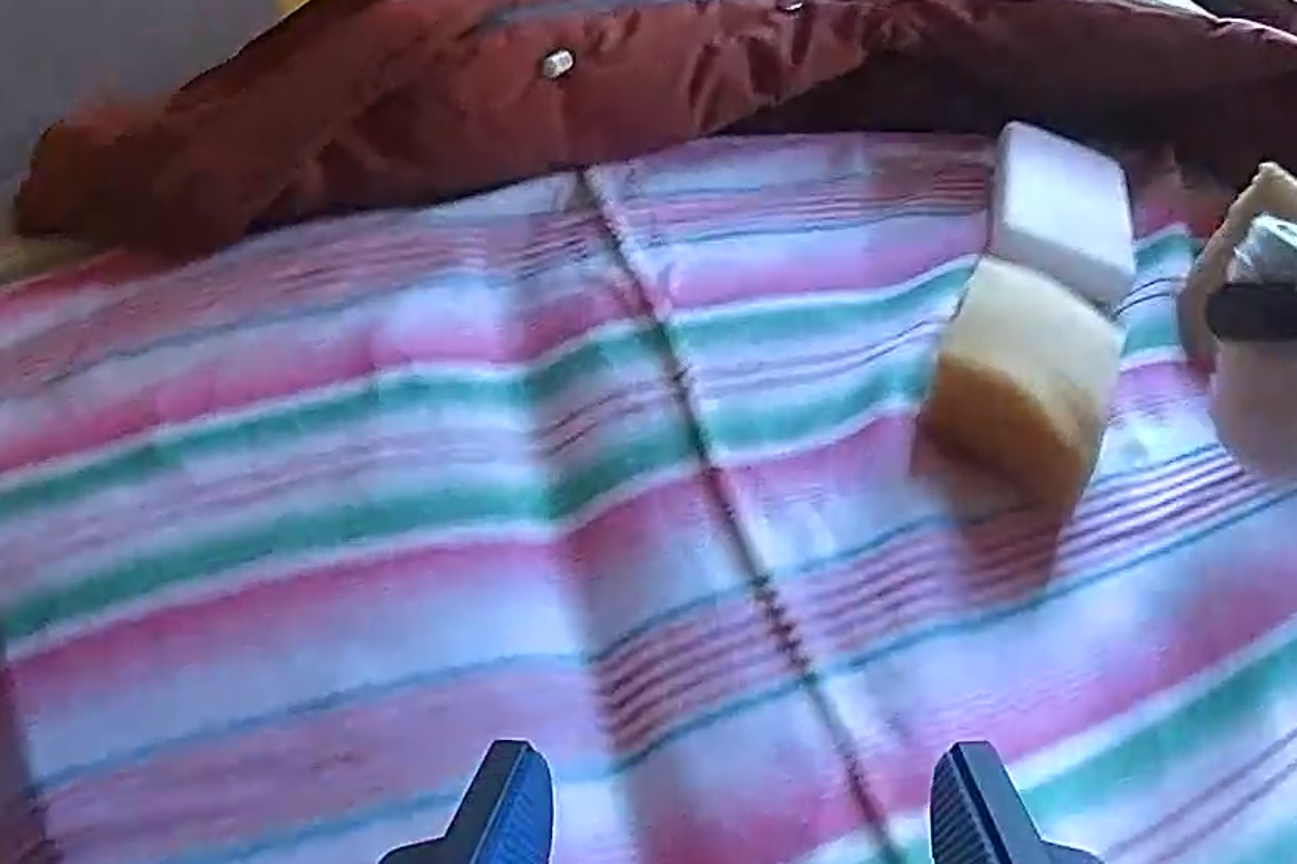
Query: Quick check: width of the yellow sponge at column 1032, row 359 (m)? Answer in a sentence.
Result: Side to side, the width of the yellow sponge at column 1032, row 359 is about 0.052 m.
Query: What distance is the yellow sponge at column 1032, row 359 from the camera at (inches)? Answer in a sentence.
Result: The range from the camera to the yellow sponge at column 1032, row 359 is 10.2 in.
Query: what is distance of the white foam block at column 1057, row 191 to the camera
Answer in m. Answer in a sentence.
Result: The distance from the camera to the white foam block at column 1057, row 191 is 0.354 m.
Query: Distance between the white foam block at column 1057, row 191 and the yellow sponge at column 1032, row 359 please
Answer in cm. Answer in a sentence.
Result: A straight line from the white foam block at column 1057, row 191 to the yellow sponge at column 1032, row 359 would be 13.5 cm long.
